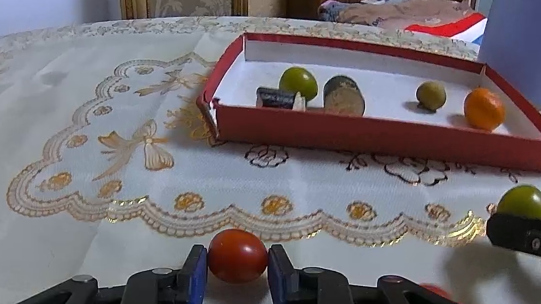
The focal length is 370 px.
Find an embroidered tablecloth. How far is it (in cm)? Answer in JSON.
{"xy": [46, 135], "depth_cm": 29.0}
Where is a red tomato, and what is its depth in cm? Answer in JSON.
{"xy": [238, 257], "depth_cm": 14.6}
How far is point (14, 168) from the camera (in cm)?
25.0
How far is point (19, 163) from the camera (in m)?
0.256
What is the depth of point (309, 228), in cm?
20.6
